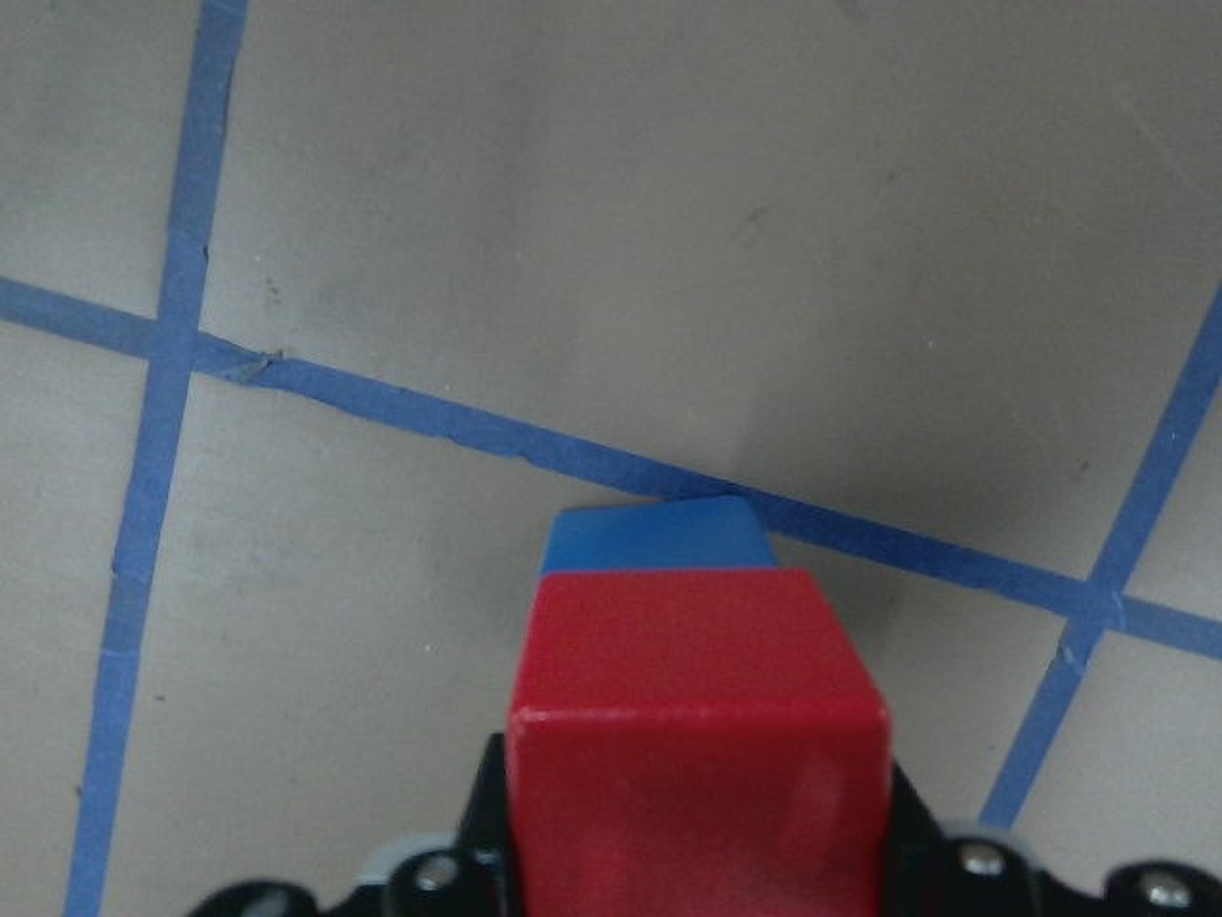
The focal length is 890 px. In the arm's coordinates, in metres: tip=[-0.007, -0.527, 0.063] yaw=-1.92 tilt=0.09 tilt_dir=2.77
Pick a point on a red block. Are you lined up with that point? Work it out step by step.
Red block: at (697, 749)
Spot straight below the gripper: (663, 632)
Gap right in the picture ≈ 0.000 m
Gap up in the picture ≈ 0.029 m (measured parallel to the ground, though from here the point appears below the landing spot)
Picture right, in the arm's axes = (cos(yaw), sin(yaw)) = (cos(-1.92), sin(-1.92)) = (-0.342, -0.940)
Picture up, in the arm's axes = (-sin(yaw), cos(yaw)) = (0.940, -0.342)
Move = gap right × picture right + gap up × picture up = 0.000 × (-0.342, -0.940) + 0.029 × (0.940, -0.342) = (0.027, -0.010) m
Goal = tip + move = (-0.007, -0.527) + (0.027, -0.010) = (0.020, -0.537) m
Distance to move = √(0.027² + (-0.010)²) = 0.029 m
Lined up (within 0.02 m)? 0.029 ≥ 0.02, so no
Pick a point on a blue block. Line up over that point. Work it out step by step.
Blue block: at (715, 533)
Spot straight below the gripper: (663, 632)
Gap right in the picture ≈ 0.011 m
Gap up in the picture ≈ 0.035 m
Picture right, in the arm's axes = (cos(yaw), sin(yaw)) = (cos(-1.92), sin(-1.92)) = (-0.342, -0.940)
Picture up, in the arm's axes = (-sin(yaw), cos(yaw)) = (0.940, -0.342)
Move = gap right × picture right + gap up × picture up = 0.011 × (-0.342, -0.940) + 0.035 × (0.940, -0.342) = (0.029, -0.022) m
Goal = tip + move = (-0.007, -0.527) + (0.029, -0.022) = (0.022, -0.549) m
Distance to move = √(0.029² + (-0.022)²) = 0.036 m
Lined up to begin with (within 0.02 m)? 0.036 ≥ 0.02, so no
